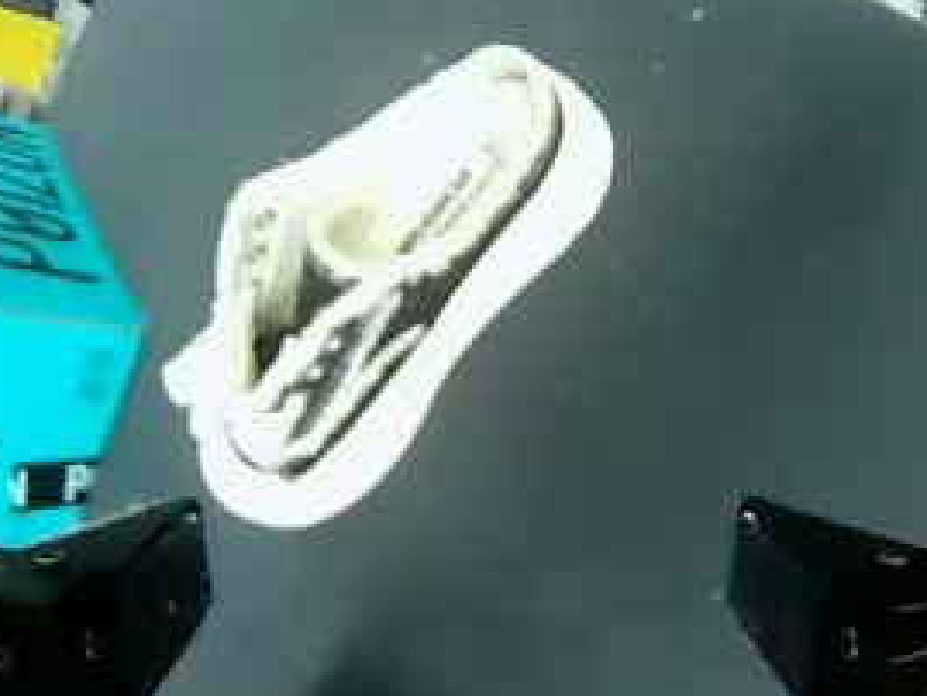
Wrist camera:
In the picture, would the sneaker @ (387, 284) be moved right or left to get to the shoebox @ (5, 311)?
left
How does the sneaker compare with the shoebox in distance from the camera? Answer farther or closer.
closer
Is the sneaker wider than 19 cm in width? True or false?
false
